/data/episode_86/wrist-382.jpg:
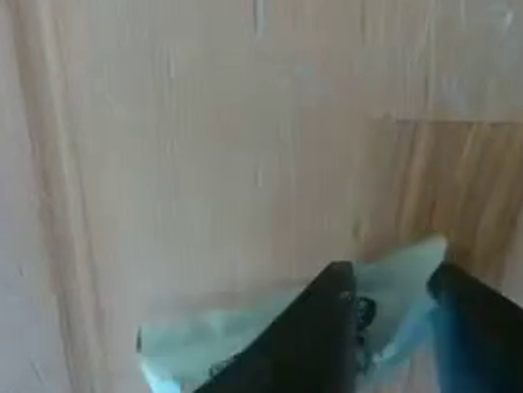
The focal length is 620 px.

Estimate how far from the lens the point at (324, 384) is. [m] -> 0.065 m
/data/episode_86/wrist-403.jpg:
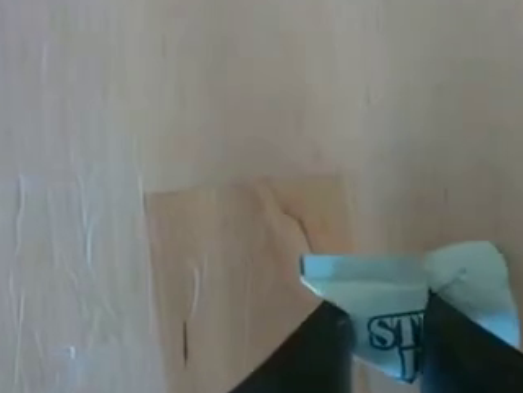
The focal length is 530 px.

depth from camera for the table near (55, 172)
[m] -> 0.121 m
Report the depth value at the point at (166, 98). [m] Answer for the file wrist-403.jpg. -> 0.118 m
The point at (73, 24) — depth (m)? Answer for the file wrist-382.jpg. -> 0.106 m
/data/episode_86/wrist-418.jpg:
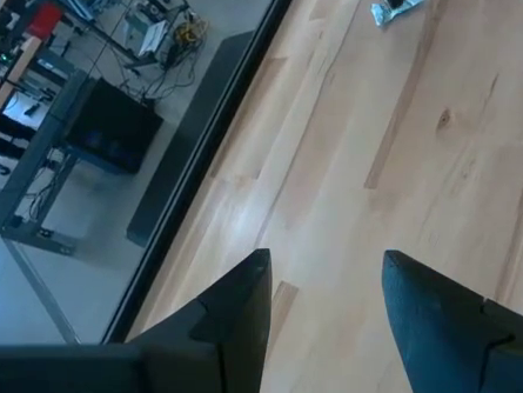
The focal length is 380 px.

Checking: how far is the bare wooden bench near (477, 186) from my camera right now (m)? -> 0.245 m
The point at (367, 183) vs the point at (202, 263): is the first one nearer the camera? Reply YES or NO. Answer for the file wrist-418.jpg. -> YES
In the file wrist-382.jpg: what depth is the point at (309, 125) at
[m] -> 0.103 m
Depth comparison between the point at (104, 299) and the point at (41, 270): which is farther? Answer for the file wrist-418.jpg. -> The point at (41, 270)
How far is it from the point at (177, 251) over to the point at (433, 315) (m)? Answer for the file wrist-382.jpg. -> 0.047 m
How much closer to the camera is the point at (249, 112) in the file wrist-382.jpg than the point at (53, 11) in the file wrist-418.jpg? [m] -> 3.124 m
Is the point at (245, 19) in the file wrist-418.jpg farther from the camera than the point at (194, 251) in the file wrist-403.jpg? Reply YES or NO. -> YES
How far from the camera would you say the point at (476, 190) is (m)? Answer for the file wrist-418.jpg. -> 0.245 m
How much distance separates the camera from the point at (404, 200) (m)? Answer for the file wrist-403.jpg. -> 0.110 m
